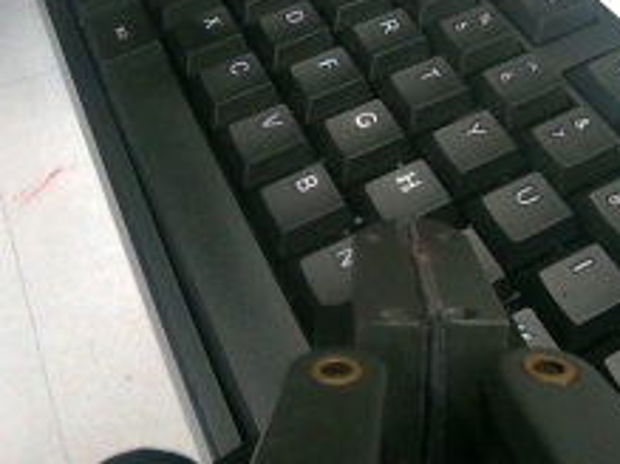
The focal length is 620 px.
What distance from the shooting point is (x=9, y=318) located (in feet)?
0.46

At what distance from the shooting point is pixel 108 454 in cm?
12.2

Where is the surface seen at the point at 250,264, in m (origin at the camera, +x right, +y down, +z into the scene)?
(-0.011, 0.006, 0.121)

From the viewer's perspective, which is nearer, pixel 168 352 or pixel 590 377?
pixel 590 377

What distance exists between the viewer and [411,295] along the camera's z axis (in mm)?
78

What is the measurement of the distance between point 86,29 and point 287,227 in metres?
0.08

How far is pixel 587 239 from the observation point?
119 millimetres

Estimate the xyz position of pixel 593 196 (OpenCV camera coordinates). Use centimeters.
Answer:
(5.6, -0.7, 11.8)

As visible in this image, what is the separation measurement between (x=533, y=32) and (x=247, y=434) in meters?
0.11

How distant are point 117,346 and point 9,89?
8.7 cm

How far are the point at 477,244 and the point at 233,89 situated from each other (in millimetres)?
66

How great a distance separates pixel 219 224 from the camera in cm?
12.7

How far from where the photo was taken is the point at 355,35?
0.15m

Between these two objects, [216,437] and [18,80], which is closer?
[216,437]

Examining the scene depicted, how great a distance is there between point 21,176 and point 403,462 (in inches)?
4.92

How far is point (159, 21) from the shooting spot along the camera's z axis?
0.16 m

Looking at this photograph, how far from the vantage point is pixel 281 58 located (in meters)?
0.15

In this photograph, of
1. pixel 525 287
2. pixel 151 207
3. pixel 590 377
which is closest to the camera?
pixel 590 377

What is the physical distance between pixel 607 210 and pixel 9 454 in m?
0.13

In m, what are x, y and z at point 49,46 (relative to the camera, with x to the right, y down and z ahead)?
(-0.075, -0.054, 0.183)

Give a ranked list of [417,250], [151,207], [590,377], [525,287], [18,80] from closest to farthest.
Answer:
[590,377] < [417,250] < [525,287] < [151,207] < [18,80]

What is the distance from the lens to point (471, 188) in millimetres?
125

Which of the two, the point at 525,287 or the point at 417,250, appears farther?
the point at 525,287
